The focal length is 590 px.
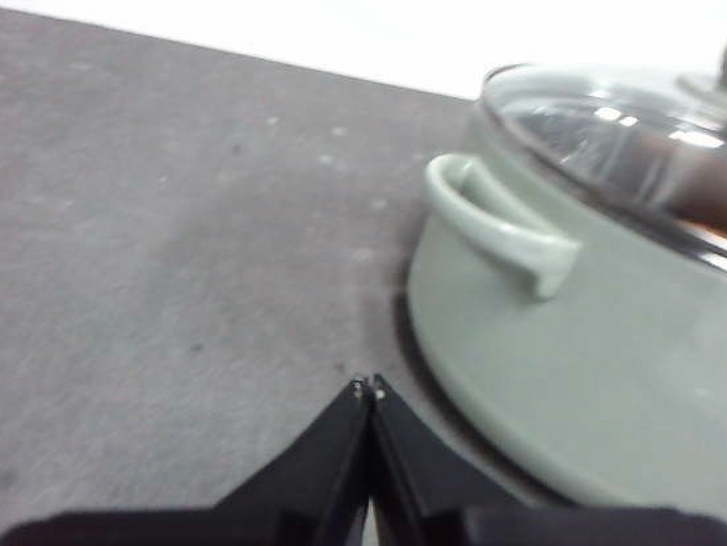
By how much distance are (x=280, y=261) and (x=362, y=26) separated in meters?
0.47

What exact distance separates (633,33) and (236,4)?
0.51 meters

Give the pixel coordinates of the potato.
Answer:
(706,181)

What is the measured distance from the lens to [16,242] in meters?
0.35

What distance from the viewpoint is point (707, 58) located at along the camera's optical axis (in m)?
0.81

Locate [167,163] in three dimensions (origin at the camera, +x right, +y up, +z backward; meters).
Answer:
(-0.152, 0.085, -0.465)

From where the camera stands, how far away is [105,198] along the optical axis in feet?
1.34

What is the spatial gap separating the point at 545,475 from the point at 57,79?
0.53 metres

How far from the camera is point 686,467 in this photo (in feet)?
0.76

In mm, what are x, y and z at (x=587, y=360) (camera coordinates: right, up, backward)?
(88, -34, -234)

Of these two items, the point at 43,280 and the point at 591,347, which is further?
the point at 43,280

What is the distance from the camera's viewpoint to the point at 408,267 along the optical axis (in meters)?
0.41

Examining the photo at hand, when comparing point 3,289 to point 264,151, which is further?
point 264,151

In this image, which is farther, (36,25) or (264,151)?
(36,25)

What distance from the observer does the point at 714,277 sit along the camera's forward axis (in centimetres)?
19.7

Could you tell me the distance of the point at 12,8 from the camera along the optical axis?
68.7 cm

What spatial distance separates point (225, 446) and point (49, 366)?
9.3 cm

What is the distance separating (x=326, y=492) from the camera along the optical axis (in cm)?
8.3
